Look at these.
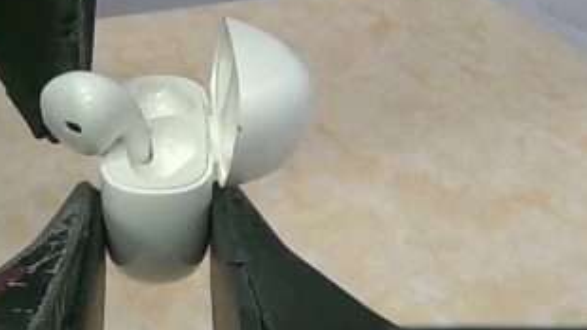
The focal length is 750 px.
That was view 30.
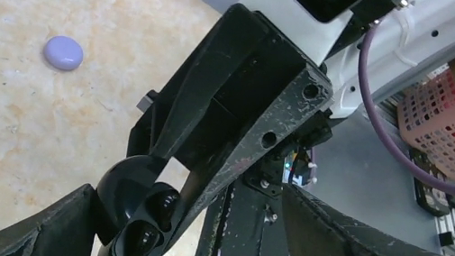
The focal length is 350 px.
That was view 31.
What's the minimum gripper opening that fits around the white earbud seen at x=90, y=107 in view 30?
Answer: Just about 1.9 cm.
